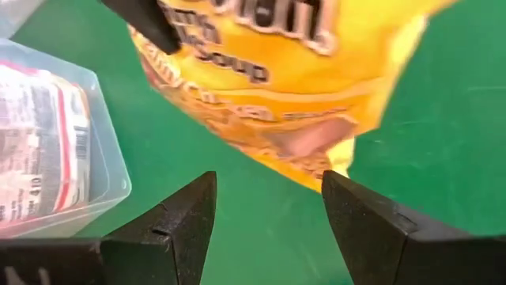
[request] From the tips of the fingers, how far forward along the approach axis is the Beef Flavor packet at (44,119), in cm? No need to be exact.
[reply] 10
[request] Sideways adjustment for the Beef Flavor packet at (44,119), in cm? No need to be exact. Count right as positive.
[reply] -18
